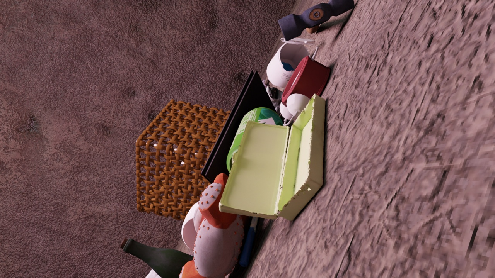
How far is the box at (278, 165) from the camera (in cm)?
44.7
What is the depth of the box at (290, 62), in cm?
76.6
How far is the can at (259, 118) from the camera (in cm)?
61.7
